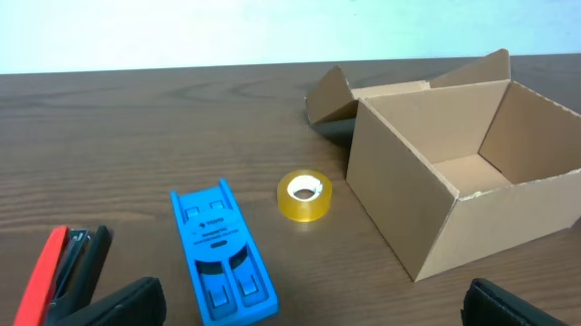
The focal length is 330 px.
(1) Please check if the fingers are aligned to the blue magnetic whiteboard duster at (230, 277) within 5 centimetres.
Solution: no
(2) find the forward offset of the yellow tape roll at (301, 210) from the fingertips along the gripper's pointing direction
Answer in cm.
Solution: 19 centimetres
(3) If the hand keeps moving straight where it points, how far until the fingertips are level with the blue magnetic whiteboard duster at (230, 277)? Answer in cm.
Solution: 11 centimetres
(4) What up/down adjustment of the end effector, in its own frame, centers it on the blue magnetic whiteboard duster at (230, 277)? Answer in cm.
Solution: down 10 centimetres
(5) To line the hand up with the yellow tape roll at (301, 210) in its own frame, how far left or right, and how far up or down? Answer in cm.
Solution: left 1 centimetre, down 9 centimetres
